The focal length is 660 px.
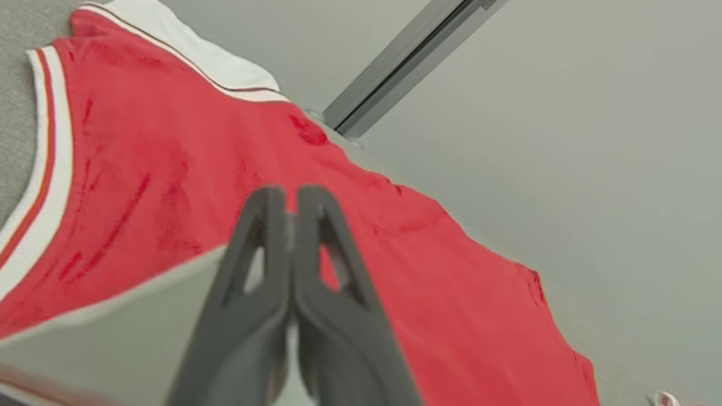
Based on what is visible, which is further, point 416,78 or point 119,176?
point 416,78

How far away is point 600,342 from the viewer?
592 mm

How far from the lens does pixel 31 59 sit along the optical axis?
0.297 metres

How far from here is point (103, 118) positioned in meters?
0.307

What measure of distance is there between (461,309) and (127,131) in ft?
0.789

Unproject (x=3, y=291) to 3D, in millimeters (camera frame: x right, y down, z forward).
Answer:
(-120, 30, 213)

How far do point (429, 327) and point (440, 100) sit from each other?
19.88 inches

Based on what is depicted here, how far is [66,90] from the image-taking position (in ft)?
0.982

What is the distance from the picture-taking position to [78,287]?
234mm

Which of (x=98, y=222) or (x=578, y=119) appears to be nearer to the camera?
(x=98, y=222)

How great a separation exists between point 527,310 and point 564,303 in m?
0.088

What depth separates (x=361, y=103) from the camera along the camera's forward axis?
2.765 feet

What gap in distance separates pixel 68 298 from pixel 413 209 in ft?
0.965

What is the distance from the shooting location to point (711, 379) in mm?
1183

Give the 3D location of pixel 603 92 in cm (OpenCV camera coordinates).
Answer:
(31.0, -14.3, 85.4)

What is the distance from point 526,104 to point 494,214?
17.9cm

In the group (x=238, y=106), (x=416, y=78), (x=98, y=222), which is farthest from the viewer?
(x=416, y=78)

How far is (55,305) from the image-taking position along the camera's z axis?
0.223 metres

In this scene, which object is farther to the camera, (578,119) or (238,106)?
(578,119)

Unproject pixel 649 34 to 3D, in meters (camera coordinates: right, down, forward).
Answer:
(0.348, -0.206, 0.806)

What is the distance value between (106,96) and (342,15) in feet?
1.615

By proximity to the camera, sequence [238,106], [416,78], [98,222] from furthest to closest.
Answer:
[416,78], [238,106], [98,222]

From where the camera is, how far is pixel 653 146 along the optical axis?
905 millimetres
